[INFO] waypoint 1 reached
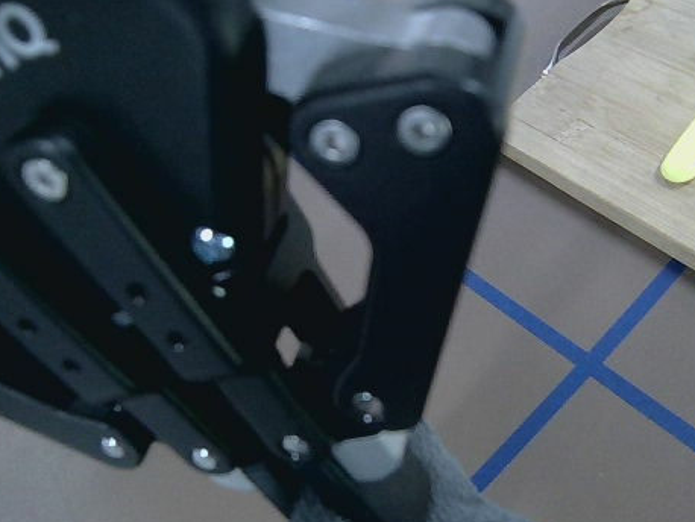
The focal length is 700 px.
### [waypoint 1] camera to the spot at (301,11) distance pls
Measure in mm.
85

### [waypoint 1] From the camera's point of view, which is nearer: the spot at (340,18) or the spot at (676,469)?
spot at (340,18)

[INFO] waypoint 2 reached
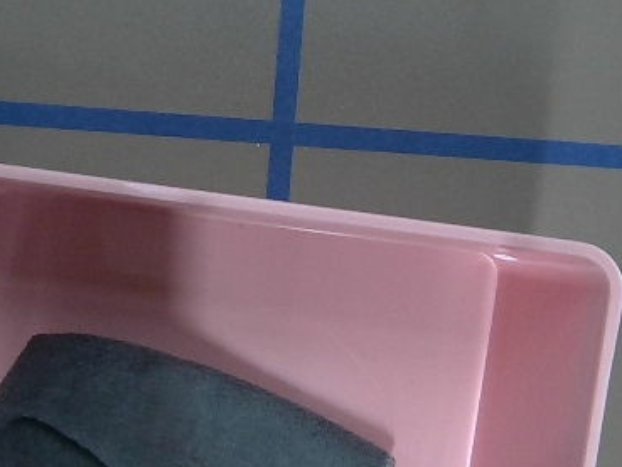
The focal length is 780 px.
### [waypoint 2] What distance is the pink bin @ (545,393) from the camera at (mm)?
277

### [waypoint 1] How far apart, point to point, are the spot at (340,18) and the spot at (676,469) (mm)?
331

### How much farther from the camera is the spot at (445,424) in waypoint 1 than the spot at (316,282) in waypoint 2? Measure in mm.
60

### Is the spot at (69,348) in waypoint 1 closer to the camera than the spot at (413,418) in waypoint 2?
Yes

